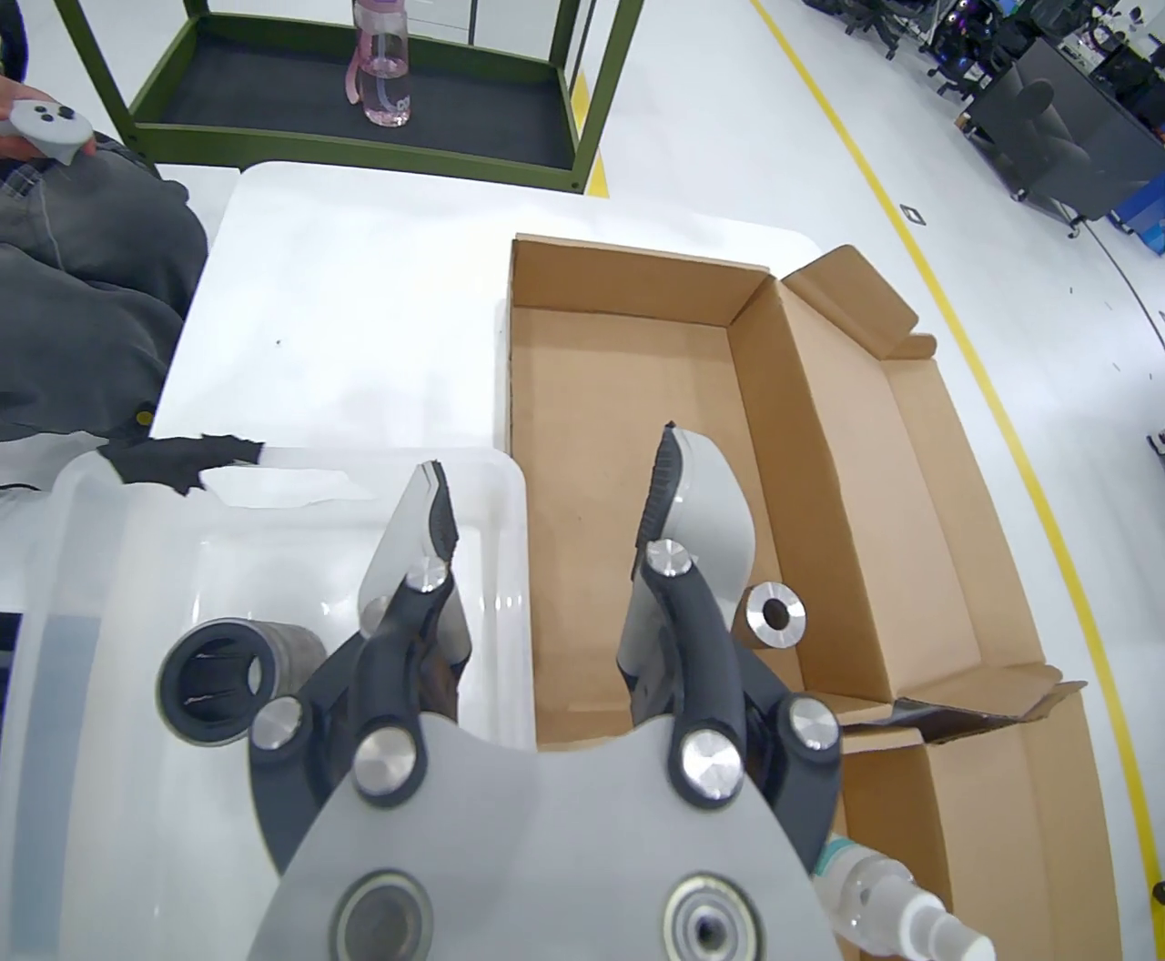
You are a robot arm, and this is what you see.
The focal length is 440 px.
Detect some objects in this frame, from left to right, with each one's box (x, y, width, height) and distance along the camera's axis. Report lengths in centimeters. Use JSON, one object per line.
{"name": "green metal cart", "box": [56, 0, 587, 192], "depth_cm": 64.9}
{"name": "silver metal cylinder", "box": [156, 618, 172, 128], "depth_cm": 20.0}
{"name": "pink water bottle", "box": [346, 0, 64, 127], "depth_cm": 65.0}
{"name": "open cardboard box", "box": [508, 237, 611, 724], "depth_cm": 31.0}
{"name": "silver metal cylinder", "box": [734, 582, 72, 67], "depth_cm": 26.4}
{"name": "gray office chair", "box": [841, 0, 95, 60], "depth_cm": 273.8}

